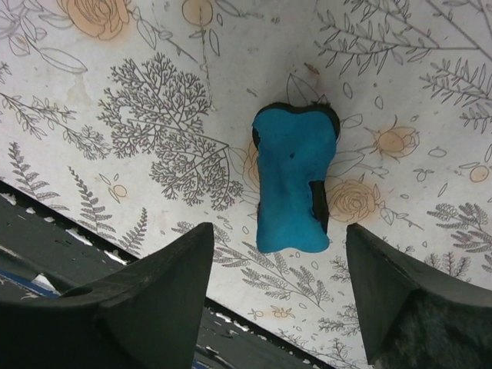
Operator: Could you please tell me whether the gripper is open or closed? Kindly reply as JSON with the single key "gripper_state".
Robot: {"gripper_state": "open"}
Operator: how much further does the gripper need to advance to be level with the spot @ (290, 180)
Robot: 0.015 m.
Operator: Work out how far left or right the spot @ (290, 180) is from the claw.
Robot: Right: 0.005 m.
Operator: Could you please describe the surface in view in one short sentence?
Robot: It is a pale surface printed with leaves, sprigs and soft orange flowers.
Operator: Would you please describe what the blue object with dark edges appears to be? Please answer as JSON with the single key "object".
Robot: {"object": "an unidentified elongated blue piece with a narrower middle, wider ends and dark edges"}
